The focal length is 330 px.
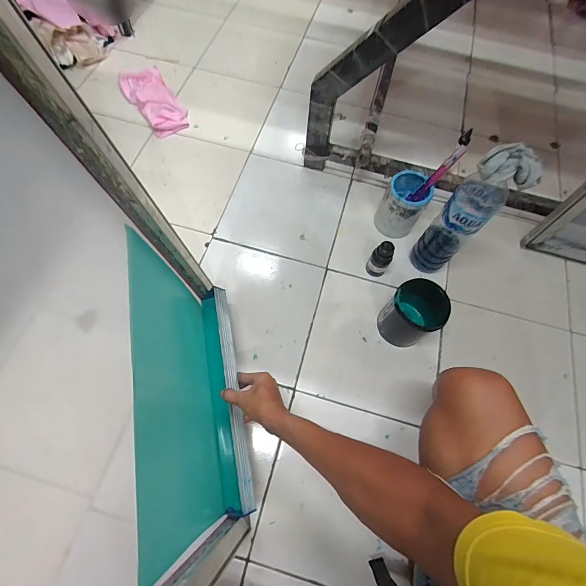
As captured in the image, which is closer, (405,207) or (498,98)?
(405,207)

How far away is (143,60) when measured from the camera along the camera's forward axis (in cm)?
105.9

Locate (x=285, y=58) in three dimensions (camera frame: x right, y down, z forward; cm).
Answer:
(-2.4, -78.6, 109.8)

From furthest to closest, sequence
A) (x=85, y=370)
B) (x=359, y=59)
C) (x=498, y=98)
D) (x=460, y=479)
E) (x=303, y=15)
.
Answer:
(x=303, y=15) → (x=498, y=98) → (x=85, y=370) → (x=359, y=59) → (x=460, y=479)

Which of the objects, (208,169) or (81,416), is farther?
(208,169)

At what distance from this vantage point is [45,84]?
262 mm

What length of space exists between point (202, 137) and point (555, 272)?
1.027 metres

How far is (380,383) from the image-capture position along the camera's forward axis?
2.333 ft

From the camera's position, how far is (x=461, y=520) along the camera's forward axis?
315mm

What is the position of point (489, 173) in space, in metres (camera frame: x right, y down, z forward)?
(0.325, -0.198, 0.542)

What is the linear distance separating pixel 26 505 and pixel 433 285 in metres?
0.854

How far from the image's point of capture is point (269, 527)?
0.593 meters

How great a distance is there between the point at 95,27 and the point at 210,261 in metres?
0.893

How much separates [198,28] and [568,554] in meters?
1.619

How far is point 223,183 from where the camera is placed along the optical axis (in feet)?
2.920

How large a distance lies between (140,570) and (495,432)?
40.2 cm

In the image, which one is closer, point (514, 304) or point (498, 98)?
point (514, 304)

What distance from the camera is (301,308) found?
76.7cm

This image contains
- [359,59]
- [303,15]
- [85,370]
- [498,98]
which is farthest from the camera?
[303,15]

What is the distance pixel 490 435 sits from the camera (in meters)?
0.398

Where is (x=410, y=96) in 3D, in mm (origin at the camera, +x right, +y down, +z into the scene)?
(378, -630, 1052)

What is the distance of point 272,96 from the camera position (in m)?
1.013

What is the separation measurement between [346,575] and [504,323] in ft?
2.059
